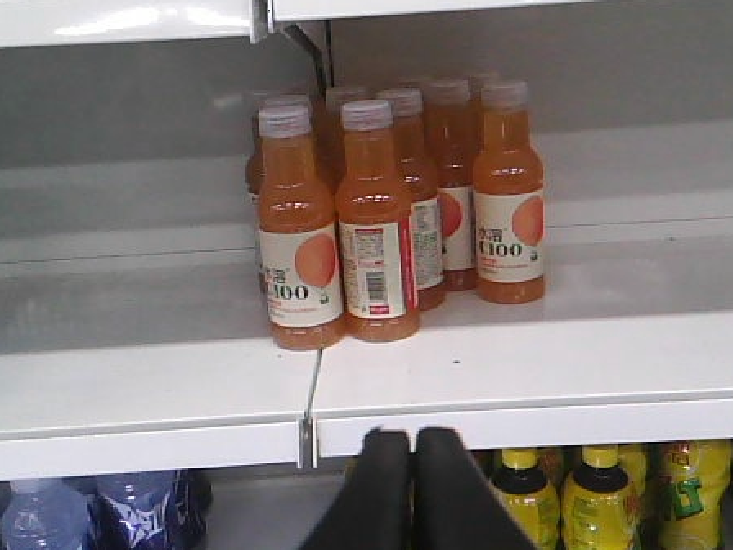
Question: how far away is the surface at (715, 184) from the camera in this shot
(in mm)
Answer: 856 mm.

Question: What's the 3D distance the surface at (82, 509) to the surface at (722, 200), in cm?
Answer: It comes to 71.0 cm.

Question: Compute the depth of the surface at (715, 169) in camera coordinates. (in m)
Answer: 0.851 m or so.

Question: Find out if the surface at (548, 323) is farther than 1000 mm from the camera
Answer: no

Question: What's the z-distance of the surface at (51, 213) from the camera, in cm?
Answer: 90.0 cm.

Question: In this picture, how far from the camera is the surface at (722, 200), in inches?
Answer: Looks like 33.9 in.

